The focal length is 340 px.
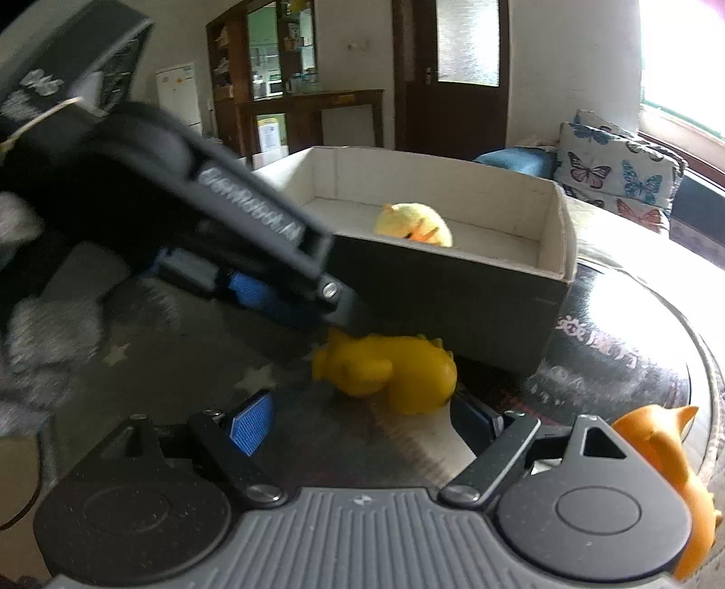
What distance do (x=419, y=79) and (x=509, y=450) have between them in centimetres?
266.4

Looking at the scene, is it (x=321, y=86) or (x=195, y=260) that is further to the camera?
(x=321, y=86)

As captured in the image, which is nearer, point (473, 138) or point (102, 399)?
point (102, 399)

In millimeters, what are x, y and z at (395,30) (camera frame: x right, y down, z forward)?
(235, -1982, 1731)

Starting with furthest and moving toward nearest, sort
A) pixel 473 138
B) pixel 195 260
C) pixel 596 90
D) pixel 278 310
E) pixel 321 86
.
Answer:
pixel 321 86, pixel 473 138, pixel 596 90, pixel 278 310, pixel 195 260

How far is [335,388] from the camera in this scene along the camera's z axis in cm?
18.7

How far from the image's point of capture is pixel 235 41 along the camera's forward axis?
2897 millimetres

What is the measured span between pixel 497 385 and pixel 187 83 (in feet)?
14.387

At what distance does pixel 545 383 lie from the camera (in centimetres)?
18.5

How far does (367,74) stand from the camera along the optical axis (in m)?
2.072

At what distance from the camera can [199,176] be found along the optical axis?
7.4cm

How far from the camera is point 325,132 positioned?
8.576 ft

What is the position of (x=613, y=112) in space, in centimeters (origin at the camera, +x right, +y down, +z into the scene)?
(131.2, -104.6, 114.0)

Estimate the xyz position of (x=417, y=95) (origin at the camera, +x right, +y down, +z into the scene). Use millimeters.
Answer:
(410, -1607, 2084)

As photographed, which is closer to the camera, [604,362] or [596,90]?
[604,362]

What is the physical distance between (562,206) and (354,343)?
200 mm

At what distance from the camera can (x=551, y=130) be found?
1441 mm

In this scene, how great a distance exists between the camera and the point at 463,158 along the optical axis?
2115mm

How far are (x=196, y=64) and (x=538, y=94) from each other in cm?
397.1

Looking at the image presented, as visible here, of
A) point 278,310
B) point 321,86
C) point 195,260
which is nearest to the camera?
point 195,260

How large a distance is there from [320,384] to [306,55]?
3.453m

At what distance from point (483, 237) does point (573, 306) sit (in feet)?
0.376

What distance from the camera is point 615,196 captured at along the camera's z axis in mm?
1082
